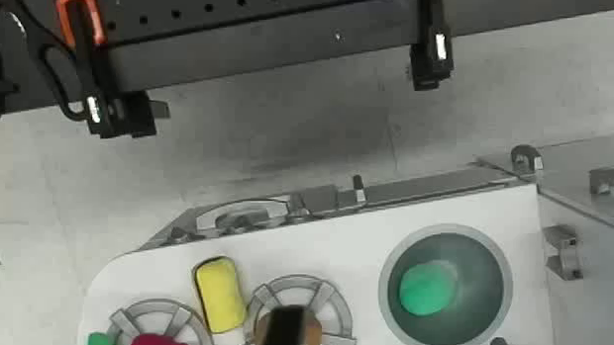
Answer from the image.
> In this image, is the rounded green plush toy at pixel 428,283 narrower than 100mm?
yes
